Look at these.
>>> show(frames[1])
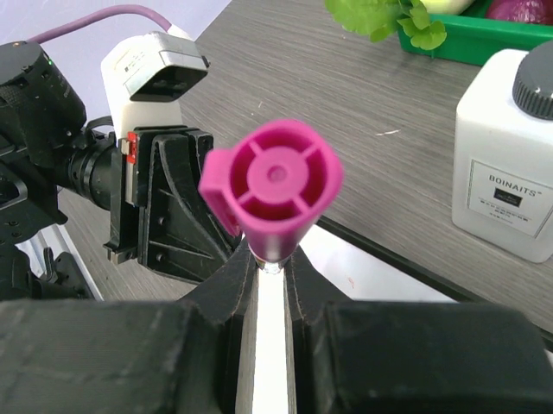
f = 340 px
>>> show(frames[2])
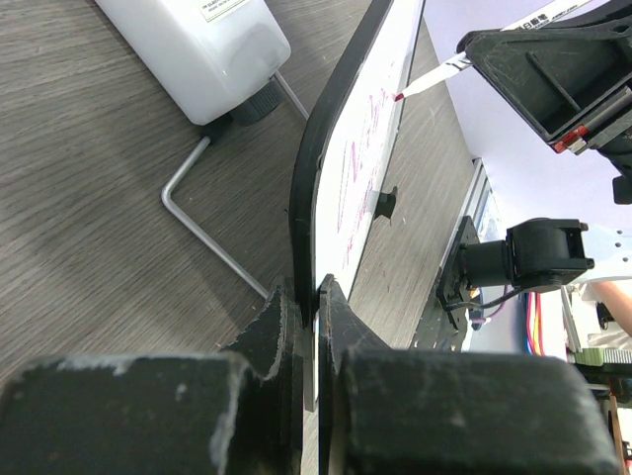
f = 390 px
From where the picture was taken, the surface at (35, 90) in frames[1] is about 21.3 cm away.
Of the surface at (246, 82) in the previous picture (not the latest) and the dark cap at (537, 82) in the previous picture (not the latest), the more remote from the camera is the surface at (246, 82) in the previous picture (not the latest).
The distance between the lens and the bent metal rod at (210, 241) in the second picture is 22.8 cm.
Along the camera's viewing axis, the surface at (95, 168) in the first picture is 24.4 cm out.
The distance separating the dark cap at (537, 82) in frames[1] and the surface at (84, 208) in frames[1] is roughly 57.9 cm.
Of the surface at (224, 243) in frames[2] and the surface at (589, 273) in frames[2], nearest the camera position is the surface at (224, 243) in frames[2].
